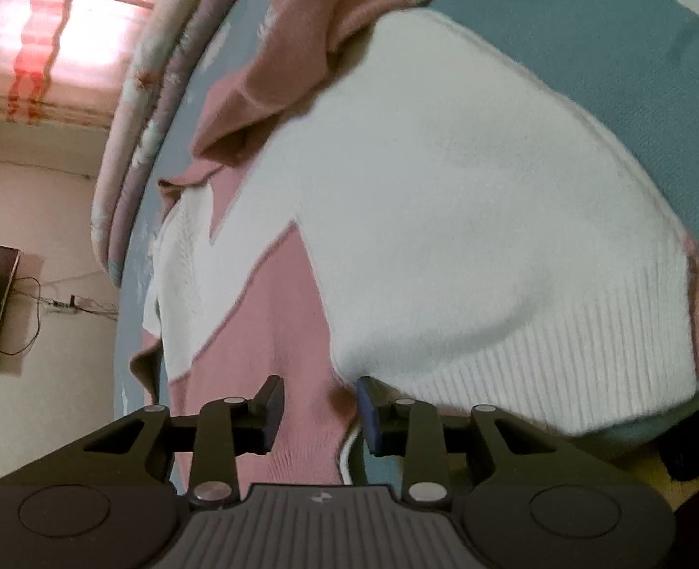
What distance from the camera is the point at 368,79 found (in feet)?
0.607

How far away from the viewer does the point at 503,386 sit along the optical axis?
0.109 metres

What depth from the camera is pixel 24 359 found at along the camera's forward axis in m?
1.253

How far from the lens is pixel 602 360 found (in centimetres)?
8.5

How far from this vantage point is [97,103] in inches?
73.93

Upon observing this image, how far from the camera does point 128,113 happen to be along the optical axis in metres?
0.877

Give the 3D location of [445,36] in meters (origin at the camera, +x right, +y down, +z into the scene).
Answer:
(0.048, -0.119, 0.141)

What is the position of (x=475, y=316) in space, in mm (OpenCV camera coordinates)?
(44, 11, 122)

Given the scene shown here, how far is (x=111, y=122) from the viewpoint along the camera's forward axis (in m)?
2.048

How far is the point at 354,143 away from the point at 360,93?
33mm

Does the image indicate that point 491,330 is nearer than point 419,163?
Yes

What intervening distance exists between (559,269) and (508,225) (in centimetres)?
2.5

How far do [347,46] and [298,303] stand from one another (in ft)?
0.562

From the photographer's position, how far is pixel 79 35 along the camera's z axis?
4.652 feet

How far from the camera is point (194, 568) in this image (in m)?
0.035

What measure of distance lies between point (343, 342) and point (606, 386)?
115 mm

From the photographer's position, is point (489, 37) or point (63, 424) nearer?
point (489, 37)

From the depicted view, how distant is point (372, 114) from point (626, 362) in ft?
0.538

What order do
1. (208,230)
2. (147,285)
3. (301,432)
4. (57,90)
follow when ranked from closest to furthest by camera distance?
(301,432)
(208,230)
(147,285)
(57,90)

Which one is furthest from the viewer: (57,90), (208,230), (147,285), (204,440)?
(57,90)

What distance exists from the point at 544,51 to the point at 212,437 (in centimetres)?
17.6

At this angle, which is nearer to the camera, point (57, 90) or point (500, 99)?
point (500, 99)

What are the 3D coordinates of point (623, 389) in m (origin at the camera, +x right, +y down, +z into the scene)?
(0.078, 0.028, 0.078)
